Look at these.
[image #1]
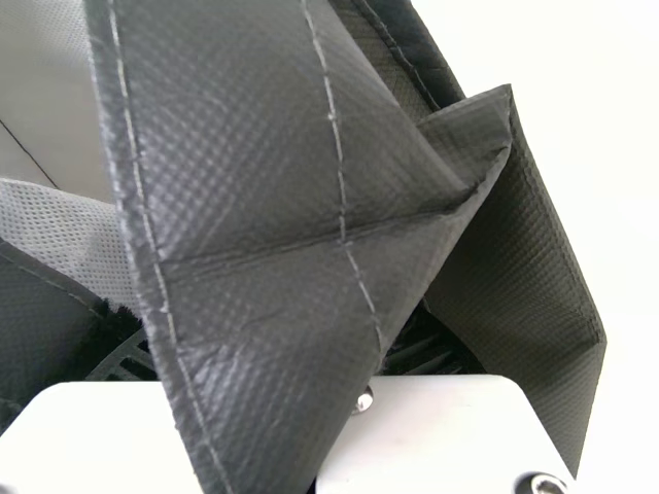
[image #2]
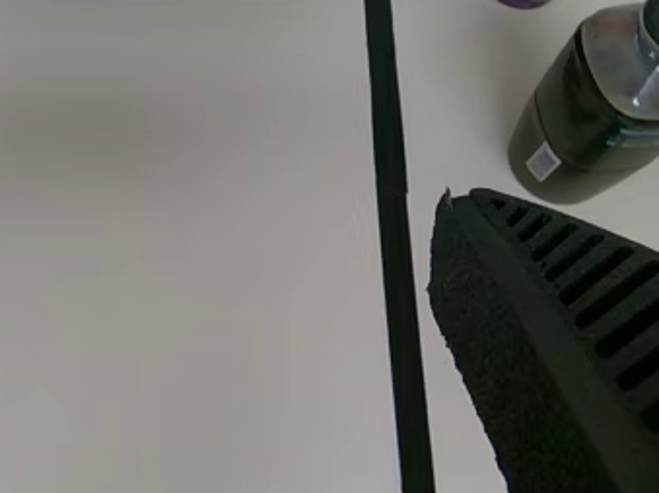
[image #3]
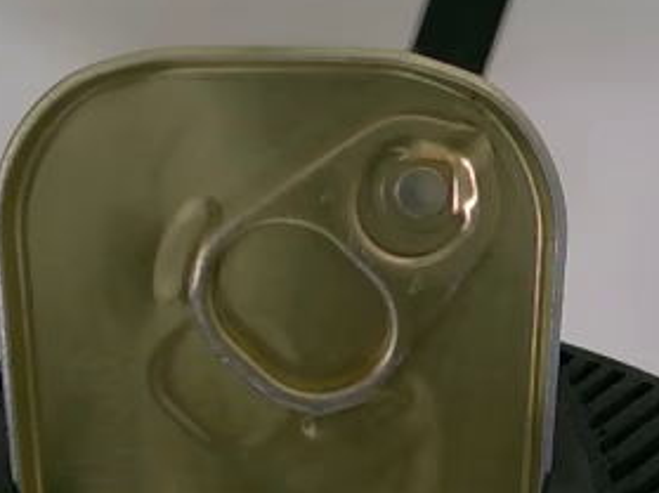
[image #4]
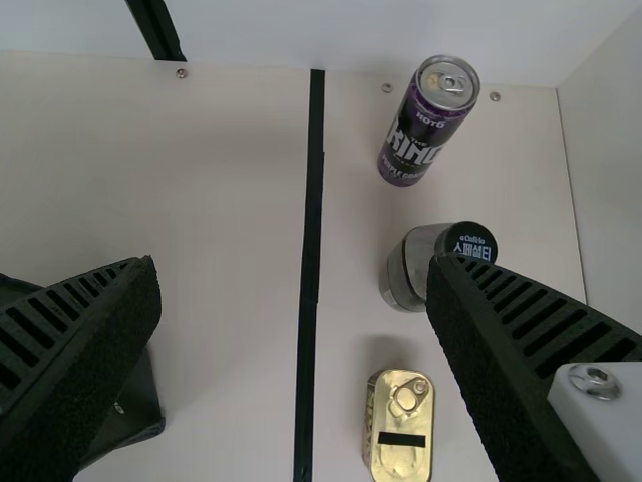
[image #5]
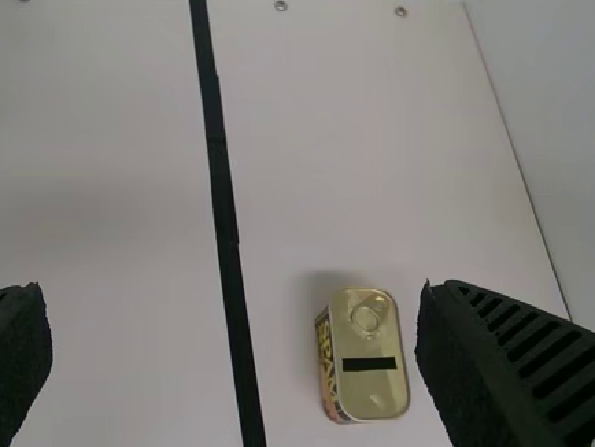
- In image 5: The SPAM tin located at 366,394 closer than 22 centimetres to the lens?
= no
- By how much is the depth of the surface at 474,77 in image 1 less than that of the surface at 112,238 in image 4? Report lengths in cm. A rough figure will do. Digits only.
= 10
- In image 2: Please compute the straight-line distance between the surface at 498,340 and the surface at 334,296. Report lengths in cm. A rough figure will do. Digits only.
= 36
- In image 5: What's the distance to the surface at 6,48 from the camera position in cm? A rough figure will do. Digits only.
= 49
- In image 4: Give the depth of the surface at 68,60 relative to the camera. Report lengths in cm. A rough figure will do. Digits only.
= 48
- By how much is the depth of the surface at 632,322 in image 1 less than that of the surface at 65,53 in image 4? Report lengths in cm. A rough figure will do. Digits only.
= 19
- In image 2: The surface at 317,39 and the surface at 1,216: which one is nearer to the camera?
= surface at 1,216
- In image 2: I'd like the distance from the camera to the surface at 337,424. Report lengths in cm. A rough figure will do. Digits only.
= 43
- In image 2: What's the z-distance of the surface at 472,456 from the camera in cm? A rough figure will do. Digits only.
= 43
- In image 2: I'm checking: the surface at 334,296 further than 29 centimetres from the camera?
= yes
